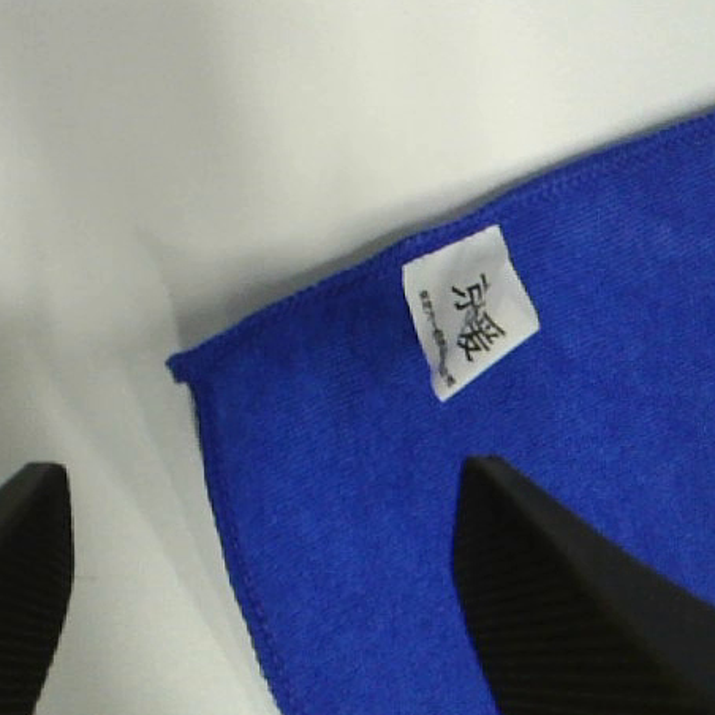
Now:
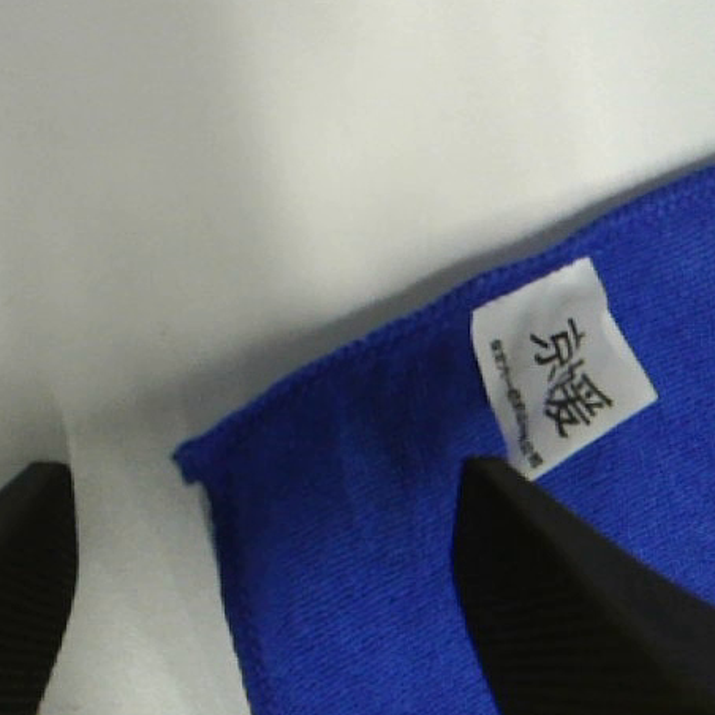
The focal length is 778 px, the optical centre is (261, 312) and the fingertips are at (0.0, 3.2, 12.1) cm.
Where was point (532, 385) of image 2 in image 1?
[451, 325]
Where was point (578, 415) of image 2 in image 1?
[480, 343]
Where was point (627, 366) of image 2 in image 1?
[524, 309]
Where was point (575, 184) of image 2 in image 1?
[488, 166]
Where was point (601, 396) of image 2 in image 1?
[497, 328]
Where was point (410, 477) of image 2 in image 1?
[357, 400]
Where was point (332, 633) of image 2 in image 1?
[296, 524]
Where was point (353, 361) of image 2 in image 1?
[307, 303]
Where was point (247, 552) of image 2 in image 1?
[226, 451]
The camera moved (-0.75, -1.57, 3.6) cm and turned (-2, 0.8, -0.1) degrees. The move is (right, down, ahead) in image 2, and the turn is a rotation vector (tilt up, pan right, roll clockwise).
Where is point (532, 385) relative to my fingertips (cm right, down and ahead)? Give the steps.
Match in image 1: (451, 325)
Lens distortion: small
Without the rotation = (451, 325) rotated by (2, -0.8, 0.1) degrees = (440, 298)
Parallax in x = 440 - 532 = -92 px
Pixels from centre = 440 - 261 = 179 px
Depth = (focal length · move right - pixels from centre · move ahead) / parallax = (778 · (-0.75) - 179 · 3.6) / (-92) = (-583.5 - 644.4) / (-92) = -1227.9 / (-92) = 13.3 cm
Right of the camera = (x - centre x) · depth / focal length = (532 - 261) · 13.3 / 778 = 4.6 cm
Down from the camera = (y - centre y) · depth / focal length = (385 - 312) · 13.3 / 778 = 1.2 cm
From the fingertips = (right, down, depth) - fingertips = (4.6, 1.2, 13.3) - (0.0, 3.2, 12.1) = (4.6, -2.0, 1.2) cm
Between the fingers? no
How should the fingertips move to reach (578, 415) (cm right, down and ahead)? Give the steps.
Match in image 1: (480, 343)
Lens distortion: small
Without the rotation = (480, 343) rotated by (2, -0.8, 0.1) degrees = (468, 316)
Parallax in x = 468 - 578 = -110 px
Pixels from centre = 468 - 261 = 207 px
Depth = (focal length · move right - pixels from centre · move ahead) / parallax = (778 · (-0.75) - 207 · 3.6) / (-110) = (-583.5 - 745.2) / (-110) = -1328.7 / (-110) = 12.1 cm
Right of the camera = (x - centre x) · depth / focal length = (578 - 261) · 12.1 / 778 = 4.9 cm
Down from the camera = (y - centre y) · depth / focal length = (415 - 312) · 12.1 / 778 = 1.6 cm
From the fingertips = (right, down, depth) - fingertips = (4.9, 1.6, 12.1) - (0.0, 3.2, 12.1) = (4.9, -1.6, 0.0) cm
Between the fingers? maybe
